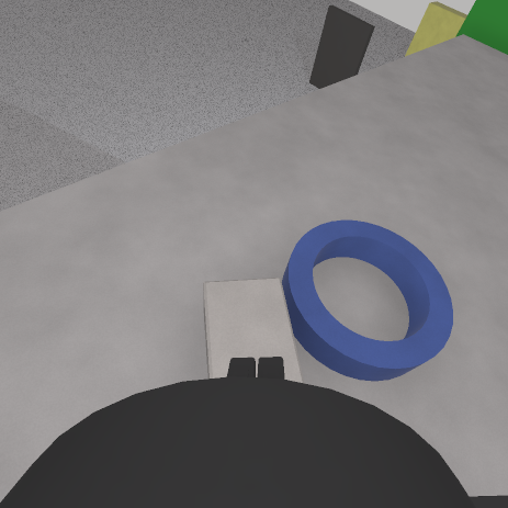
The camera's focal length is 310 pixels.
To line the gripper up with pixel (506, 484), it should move 129 mm to the right and 91 mm down.
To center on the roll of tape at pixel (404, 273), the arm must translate right.
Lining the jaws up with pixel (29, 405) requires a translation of 108 mm to the left and 39 mm down.
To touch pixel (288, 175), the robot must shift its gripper 22 mm to the right, 67 mm up and 194 mm forward.
